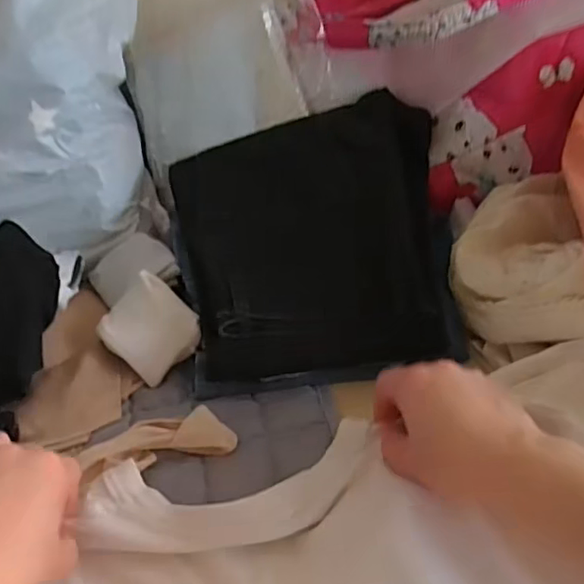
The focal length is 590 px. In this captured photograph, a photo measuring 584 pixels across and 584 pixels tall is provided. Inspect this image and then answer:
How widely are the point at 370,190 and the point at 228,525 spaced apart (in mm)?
308

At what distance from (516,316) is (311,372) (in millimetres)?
168

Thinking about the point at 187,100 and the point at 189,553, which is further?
the point at 187,100

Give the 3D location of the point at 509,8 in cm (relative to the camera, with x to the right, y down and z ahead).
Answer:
(20.2, -26.4, 55.2)

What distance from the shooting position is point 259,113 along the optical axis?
2.123 ft

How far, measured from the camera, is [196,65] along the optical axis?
0.672 m

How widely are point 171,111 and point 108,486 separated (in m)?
0.455

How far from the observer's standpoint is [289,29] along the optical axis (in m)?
0.720

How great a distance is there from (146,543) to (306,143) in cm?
38.5

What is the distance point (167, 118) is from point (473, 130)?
34.6cm

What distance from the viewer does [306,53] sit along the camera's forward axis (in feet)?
2.036

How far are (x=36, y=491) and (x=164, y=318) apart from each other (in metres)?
0.198

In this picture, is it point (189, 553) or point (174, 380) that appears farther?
point (174, 380)

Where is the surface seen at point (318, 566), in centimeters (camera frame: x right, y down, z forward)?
(1.6, 16.3, 35.1)

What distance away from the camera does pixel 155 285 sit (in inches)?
19.43

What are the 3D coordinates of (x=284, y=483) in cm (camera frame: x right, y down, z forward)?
(-0.5, 12.6, 39.1)

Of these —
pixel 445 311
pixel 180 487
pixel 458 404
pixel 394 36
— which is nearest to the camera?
pixel 458 404

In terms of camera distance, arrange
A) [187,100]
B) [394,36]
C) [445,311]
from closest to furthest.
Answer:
[445,311] < [394,36] < [187,100]

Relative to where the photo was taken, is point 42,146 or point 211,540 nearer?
point 211,540

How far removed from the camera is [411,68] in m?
0.600

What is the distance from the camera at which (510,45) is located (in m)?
0.551

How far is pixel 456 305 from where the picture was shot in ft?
1.724

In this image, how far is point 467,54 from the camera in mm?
574
